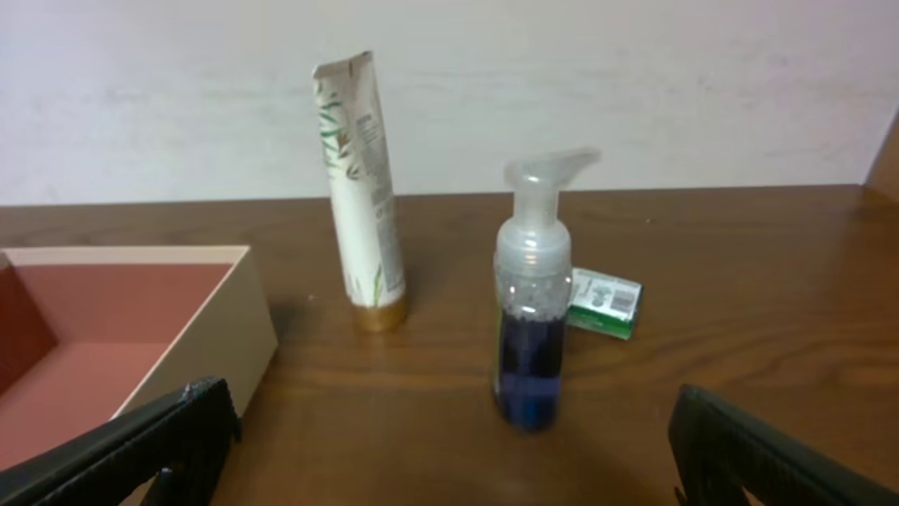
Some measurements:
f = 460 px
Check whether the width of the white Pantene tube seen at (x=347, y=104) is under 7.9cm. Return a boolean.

true

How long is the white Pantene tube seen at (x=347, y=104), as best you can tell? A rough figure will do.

20cm

